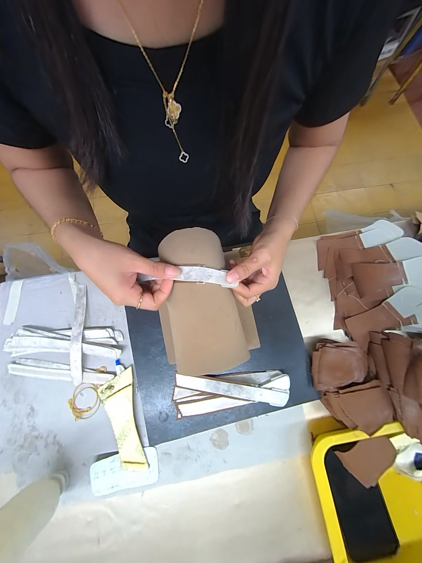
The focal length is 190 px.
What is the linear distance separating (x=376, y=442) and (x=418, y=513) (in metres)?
0.122

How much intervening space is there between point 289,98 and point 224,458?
1.653 ft

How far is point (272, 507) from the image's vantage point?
0.319m

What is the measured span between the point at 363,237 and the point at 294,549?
0.555m

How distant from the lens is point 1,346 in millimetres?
348

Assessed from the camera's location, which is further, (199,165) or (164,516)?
(164,516)

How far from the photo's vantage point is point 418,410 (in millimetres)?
294

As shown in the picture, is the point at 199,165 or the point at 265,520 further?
the point at 265,520

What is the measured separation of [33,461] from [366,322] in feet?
2.070

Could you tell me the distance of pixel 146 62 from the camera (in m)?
0.147

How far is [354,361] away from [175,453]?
0.339 m

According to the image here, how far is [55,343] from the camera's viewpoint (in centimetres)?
34.3

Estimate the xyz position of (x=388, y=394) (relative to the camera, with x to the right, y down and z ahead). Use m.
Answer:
(0.295, 0.188, 0.321)

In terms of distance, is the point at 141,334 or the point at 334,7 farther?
the point at 141,334

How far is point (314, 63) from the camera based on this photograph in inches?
6.77

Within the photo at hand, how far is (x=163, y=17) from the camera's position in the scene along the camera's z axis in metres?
0.132

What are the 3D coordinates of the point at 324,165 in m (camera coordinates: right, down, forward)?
(0.186, -0.190, 0.317)

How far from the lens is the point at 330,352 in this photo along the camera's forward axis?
12.96 inches

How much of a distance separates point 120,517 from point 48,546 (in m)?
0.111

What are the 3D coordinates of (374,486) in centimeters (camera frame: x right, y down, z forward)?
(25.9, 32.5, 30.7)

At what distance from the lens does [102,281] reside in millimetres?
211
